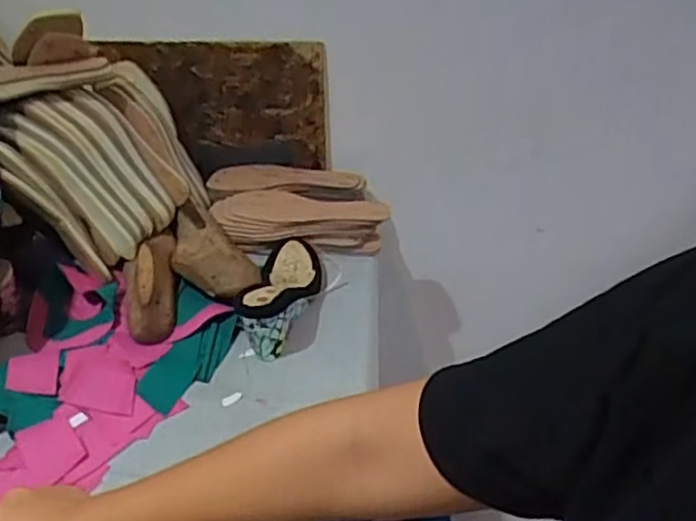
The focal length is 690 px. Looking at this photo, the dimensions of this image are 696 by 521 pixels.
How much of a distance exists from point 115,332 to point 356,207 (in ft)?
1.223

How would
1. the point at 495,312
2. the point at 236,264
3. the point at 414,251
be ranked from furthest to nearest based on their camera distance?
1. the point at 495,312
2. the point at 414,251
3. the point at 236,264

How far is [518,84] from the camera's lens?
0.813 m

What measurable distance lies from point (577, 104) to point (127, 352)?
0.671 metres

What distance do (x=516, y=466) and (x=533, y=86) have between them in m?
0.635

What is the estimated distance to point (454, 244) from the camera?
3.762 feet

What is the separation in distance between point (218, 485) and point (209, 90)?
705 millimetres

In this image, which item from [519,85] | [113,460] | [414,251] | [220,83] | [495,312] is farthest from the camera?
[495,312]

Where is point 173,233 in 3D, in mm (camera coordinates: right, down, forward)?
(-255, -39, 1014)

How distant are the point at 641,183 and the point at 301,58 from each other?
0.600 metres

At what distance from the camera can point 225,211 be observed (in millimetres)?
1006

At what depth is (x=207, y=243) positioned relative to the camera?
0.929 meters

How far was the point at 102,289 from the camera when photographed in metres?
0.898

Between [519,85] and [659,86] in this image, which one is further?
[659,86]

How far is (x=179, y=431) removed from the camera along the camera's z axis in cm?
76.6

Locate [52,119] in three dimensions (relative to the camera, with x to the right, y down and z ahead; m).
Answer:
(-0.374, -0.178, 0.879)

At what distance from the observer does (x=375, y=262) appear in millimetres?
998

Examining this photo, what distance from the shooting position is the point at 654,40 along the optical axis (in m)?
0.911

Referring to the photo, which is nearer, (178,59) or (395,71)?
(395,71)

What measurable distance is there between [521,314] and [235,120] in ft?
2.115

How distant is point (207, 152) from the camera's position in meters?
1.084

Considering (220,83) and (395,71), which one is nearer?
(395,71)

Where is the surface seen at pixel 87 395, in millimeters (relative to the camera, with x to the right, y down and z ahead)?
(-292, 152, 779)
